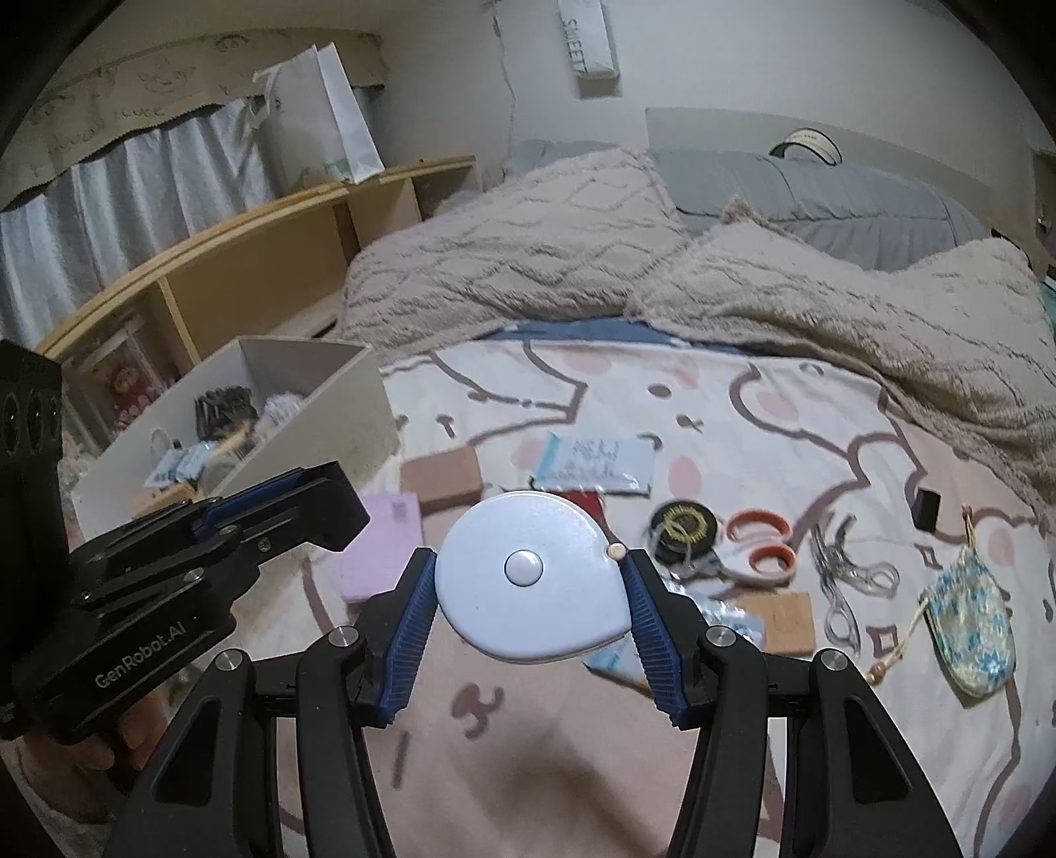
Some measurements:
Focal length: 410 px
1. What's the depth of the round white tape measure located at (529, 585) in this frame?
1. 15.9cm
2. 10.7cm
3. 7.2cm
2.
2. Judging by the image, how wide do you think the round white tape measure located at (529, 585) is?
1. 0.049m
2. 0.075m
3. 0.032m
1.
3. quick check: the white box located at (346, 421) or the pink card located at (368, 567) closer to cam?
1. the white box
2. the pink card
2.
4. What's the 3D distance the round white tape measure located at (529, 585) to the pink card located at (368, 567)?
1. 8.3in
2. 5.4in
1.
